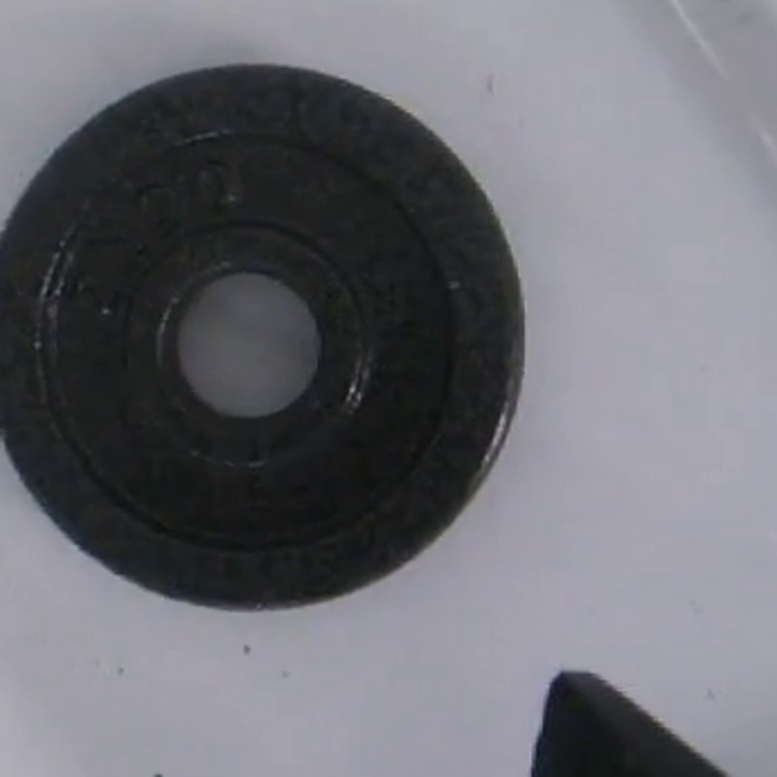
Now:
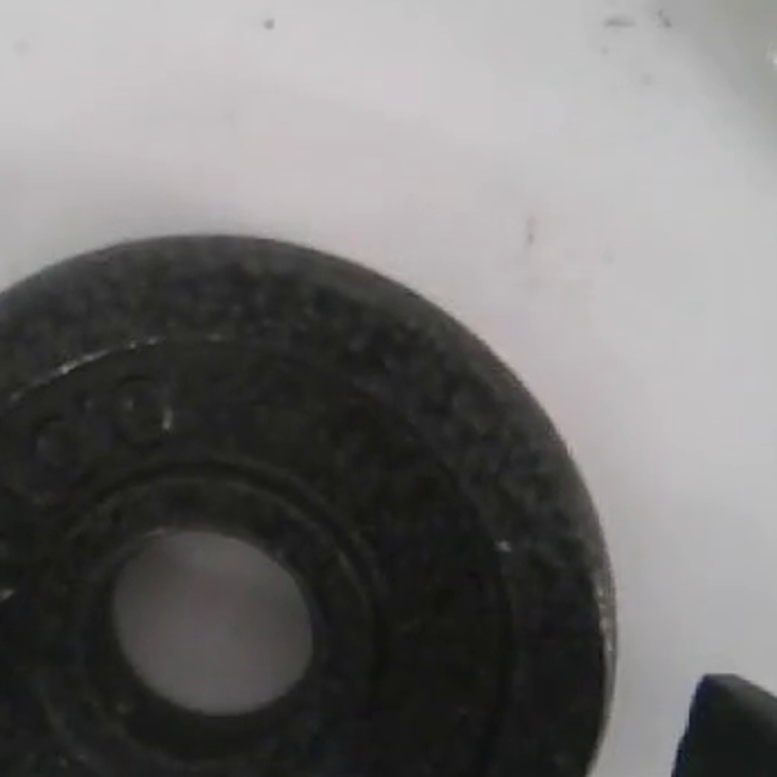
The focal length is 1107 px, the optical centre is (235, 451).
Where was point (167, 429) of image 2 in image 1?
[231, 198]
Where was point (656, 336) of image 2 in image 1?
[566, 164]
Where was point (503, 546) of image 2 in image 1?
[453, 285]
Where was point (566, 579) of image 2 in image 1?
[491, 314]
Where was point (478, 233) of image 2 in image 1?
[453, 83]
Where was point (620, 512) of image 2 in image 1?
[533, 286]
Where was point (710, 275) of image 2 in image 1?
[605, 123]
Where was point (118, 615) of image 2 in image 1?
[181, 342]
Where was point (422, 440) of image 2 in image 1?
[404, 212]
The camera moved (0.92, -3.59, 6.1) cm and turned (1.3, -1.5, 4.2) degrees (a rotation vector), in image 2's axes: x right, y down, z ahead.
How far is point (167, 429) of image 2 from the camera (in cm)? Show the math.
Same point in image 1: (231, 198)
Lens distortion: small
Without the rotation = (231, 198) rotated by (-1.3, 1.5, -4.2) degrees = (242, 224)
Disparity in y = 224 - 429 = -205 px
Pixels from centre = 224 - 451 = -227 px
Depth = (focal length * move down - pixels from centre * move ahead) / disparity = (1107 * (-3.59) - (-227) * 6.1) / (-205) = (-3974.13 - (-1384.7)) / (-205) = -2589.43 / (-205) = 12.6 cm
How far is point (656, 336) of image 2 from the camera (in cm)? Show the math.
Same point in image 1: (566, 164)
Lens distortion: small
Without the rotation = (566, 164) rotated by (-1.3, 1.5, -4.2) degrees = (575, 164)
Disparity in y = 164 - 336 = -172 px
Pixels from centre = 164 - 451 = -287 px
Depth = (focal length * move down - pixels from centre * move ahead) / disparity = (1107 * (-3.59) - (-287) * 6.1) / (-172) = (-3974.13 - (-1750.7)) / (-172) = -2223.43 / (-172) = 12.9 cm
